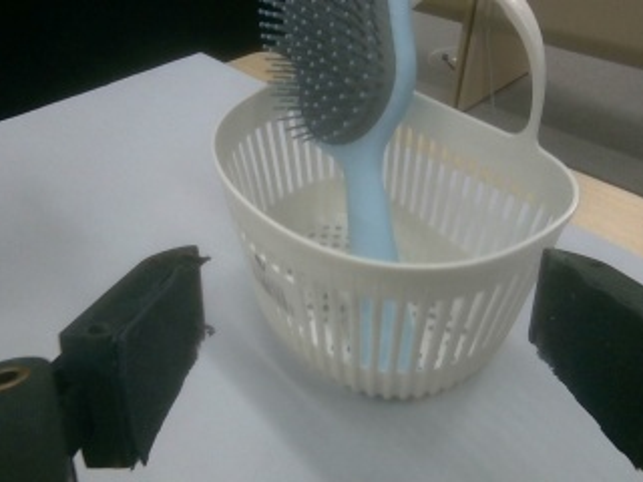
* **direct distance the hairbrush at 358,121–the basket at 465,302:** 92 mm.
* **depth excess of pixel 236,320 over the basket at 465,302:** 100 mm.
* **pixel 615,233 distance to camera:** 327 mm.
